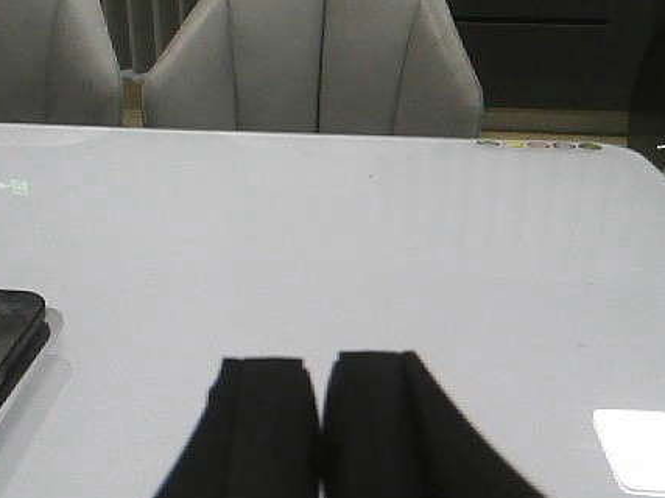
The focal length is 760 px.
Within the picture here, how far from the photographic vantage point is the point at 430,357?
47.9 centimetres

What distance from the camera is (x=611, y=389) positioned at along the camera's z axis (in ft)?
1.50

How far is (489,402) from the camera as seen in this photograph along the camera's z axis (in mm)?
442

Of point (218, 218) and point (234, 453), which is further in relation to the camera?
point (218, 218)

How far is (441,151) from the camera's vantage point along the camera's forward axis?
0.83 meters

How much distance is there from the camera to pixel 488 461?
8.7cm

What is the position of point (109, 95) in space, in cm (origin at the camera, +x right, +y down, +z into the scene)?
(-31.0, -21.3, 104.7)

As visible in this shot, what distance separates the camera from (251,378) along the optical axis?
0.11m

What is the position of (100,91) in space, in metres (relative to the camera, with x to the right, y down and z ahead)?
(-0.324, -0.220, 1.049)

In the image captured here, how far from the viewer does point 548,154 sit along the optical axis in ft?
2.71

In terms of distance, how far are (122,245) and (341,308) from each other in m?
0.19

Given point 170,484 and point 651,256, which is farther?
point 651,256

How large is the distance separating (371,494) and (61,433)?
34.9cm

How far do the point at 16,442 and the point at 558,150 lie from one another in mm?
641

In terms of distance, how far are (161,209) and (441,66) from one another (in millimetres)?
521

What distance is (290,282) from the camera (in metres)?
0.56

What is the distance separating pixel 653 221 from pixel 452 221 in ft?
0.57

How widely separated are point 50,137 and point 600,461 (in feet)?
2.19

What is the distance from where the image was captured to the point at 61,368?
1.479 feet

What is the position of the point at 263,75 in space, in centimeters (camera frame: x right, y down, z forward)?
(-10.3, -26.1, 113.5)

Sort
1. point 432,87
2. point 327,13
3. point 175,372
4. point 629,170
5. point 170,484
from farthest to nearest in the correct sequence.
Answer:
point 327,13 > point 432,87 > point 629,170 > point 175,372 > point 170,484

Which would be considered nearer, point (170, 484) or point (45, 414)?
point (170, 484)

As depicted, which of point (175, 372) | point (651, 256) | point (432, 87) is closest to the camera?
point (175, 372)
